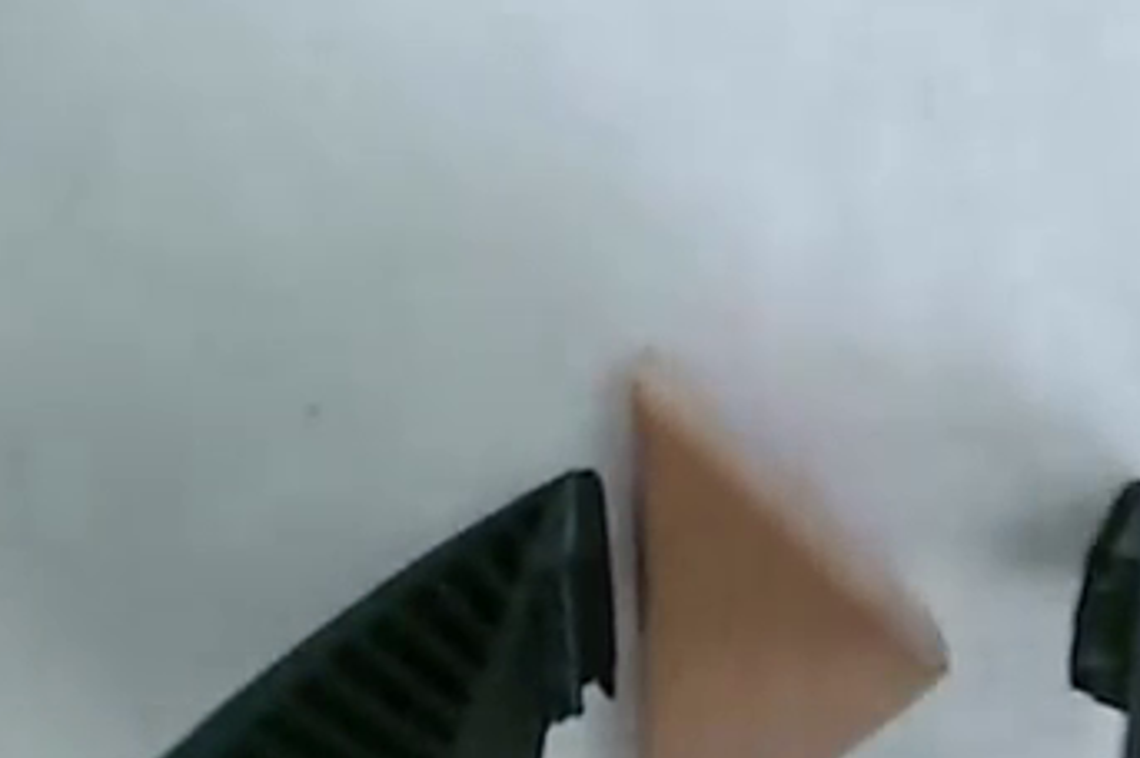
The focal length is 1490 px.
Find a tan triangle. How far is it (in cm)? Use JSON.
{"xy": [746, 669], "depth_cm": 12.4}
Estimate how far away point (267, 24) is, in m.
0.111
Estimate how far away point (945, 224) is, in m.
0.112
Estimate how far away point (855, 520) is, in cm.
12.0
